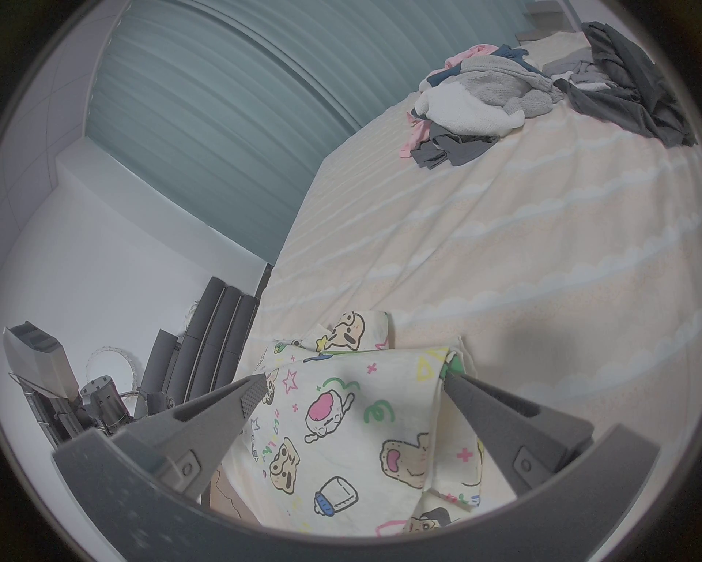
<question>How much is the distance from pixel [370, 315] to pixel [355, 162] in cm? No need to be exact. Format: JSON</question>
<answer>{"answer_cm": 59}</answer>
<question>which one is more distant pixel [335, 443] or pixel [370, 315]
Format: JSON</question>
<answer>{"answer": "pixel [370, 315]"}</answer>
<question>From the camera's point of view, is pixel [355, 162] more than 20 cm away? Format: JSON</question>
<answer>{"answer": true}</answer>
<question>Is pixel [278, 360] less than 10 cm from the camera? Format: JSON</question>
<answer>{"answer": false}</answer>
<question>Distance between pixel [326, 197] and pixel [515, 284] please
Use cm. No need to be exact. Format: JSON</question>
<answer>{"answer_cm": 58}</answer>
